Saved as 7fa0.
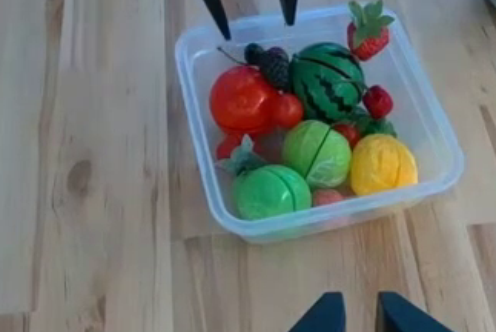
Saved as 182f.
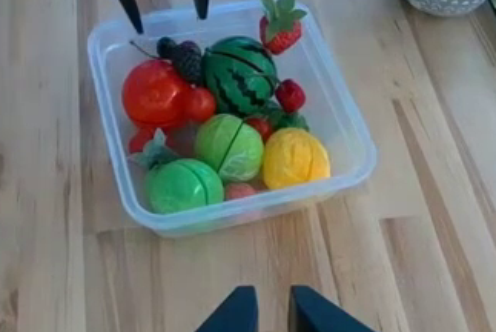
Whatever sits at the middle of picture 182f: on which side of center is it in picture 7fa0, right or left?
right
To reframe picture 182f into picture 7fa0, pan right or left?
left
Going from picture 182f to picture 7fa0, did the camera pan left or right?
left
